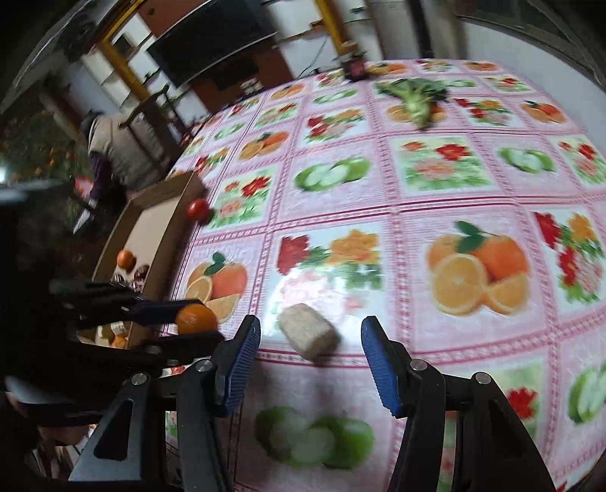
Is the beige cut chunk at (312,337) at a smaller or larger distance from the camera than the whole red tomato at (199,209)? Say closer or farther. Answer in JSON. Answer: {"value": "closer"}
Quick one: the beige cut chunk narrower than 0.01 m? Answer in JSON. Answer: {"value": false}
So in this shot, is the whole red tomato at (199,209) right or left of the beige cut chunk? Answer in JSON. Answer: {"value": "left"}
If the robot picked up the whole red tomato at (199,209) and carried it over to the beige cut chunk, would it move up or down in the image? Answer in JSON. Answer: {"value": "down"}
